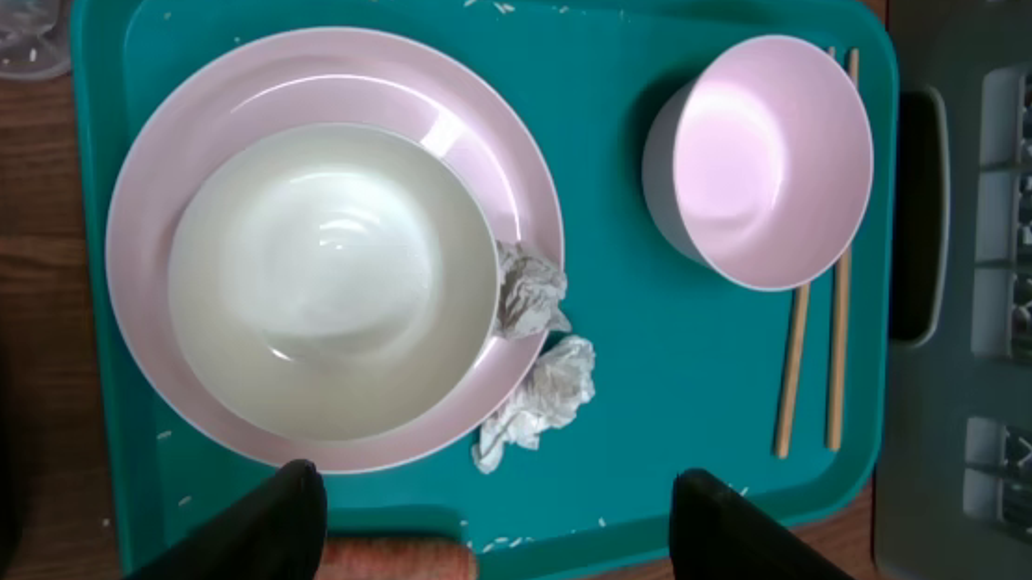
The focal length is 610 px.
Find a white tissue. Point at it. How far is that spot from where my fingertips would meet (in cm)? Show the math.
Where the fingertips would meet: pixel (494, 492), depth ≈ 9.5 cm
White tissue: pixel (555, 391), depth ≈ 27.3 cm
Ahead = object depth - fingertip depth = 27.3 - 9.5 = 17.8 cm
Right of the fingertips ≈ 2.5 cm
Down from the fingertips ≈ 1.7 cm
Distance = √(ahead² + right² + down²) = √(17.8² + 2.5² + 1.7²) = 18.1 cm
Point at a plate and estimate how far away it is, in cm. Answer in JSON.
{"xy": [315, 75], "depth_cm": 24.7}
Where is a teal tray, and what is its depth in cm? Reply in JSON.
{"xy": [586, 64], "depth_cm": 29.6}
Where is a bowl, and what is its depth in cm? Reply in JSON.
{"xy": [761, 149], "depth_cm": 33.0}
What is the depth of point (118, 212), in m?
0.223
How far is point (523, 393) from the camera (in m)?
0.283
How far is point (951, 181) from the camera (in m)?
0.342
